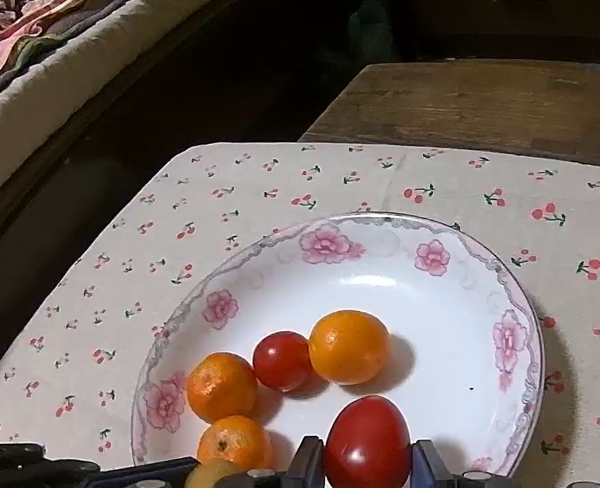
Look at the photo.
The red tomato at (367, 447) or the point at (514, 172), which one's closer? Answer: red tomato at (367, 447)
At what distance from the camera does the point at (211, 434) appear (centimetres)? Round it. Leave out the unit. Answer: 20
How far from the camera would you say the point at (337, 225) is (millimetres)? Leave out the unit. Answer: 270
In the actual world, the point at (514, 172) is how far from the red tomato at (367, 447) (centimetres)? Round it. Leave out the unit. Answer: 21
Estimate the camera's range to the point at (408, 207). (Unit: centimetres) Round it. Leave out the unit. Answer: 31
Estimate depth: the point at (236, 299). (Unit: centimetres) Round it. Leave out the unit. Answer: 27
